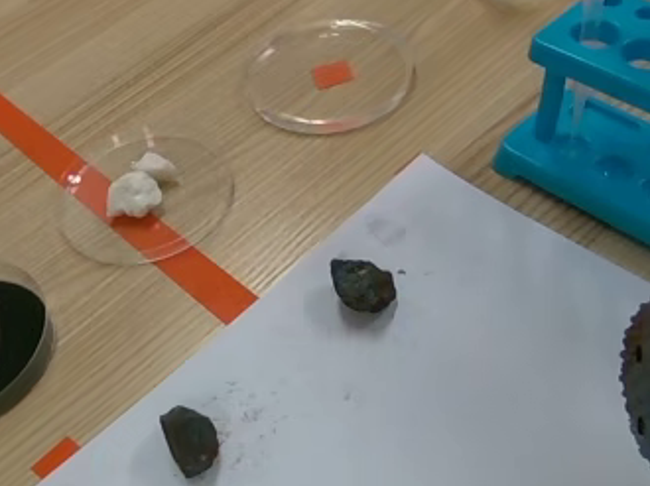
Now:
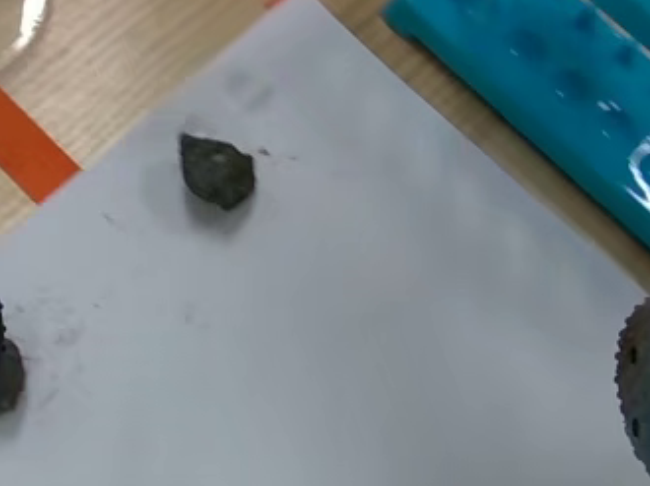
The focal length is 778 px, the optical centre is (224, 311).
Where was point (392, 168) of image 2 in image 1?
[512, 272]
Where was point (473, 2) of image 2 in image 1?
[563, 143]
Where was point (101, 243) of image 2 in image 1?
[275, 347]
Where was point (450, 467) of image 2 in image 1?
out of view
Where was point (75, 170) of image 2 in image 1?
[254, 298]
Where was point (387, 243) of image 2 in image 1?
[513, 328]
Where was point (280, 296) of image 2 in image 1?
[423, 375]
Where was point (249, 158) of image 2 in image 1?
[387, 273]
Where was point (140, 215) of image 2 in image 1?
[305, 325]
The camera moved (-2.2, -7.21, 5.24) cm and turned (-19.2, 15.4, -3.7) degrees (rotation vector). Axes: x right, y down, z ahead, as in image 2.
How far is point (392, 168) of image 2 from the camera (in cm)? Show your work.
Same point in image 1: (512, 272)
Lens distortion: small
Without the rotation = (512, 272) rotated by (19.2, -15.4, 3.7) degrees = (312, 18)
Parallax in y = 18 - 168 = -150 px
Pixels from centre = 18 - 311 = -293 px
Depth = (focal length * move down - pixels from centre * move ahead) / parallax = (778 * (-7.21) - (-293) * 5.24) / (-150) = (-5609.38 - (-1535.32)) / (-150) = -4074.06 / (-150) = 27.2 cm
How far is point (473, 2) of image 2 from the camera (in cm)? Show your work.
Same point in image 1: (563, 143)
Lens distortion: small
Without the rotation = (563, 143) rotated by (19.2, -15.4, 3.7) degrees = (380, -118)
Parallax in y = -118 - 2 = -120 px
Pixels from centre = -118 - 311 = -429 px
Depth = (focal length * move down - pixels from centre * move ahead) / parallax = (778 * (-7.21) - (-429) * 5.24) / (-120) = (-5609.38 - (-2247.96)) / (-120) = -3361.42 / (-120) = 28.0 cm
